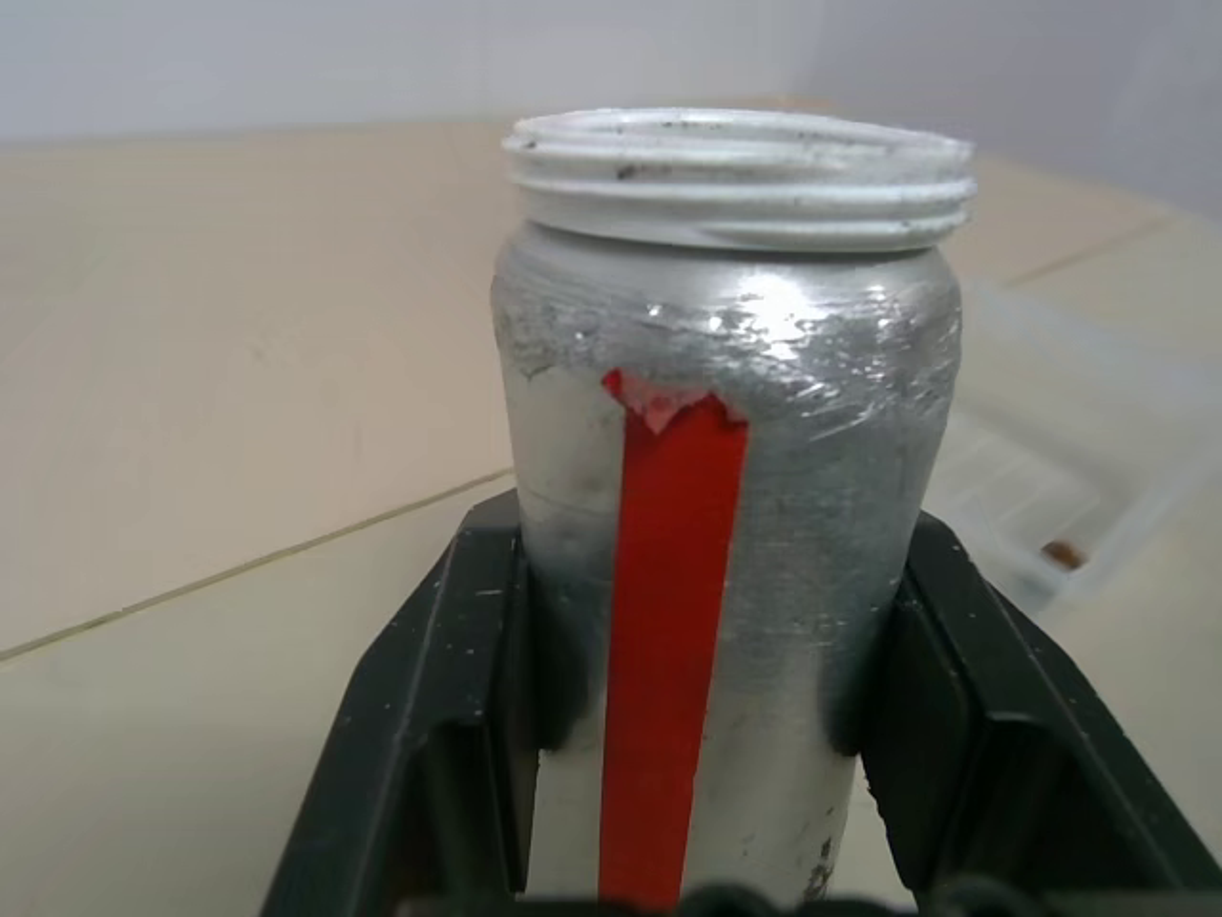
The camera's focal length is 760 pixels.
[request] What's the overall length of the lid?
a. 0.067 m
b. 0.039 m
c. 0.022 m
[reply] b.
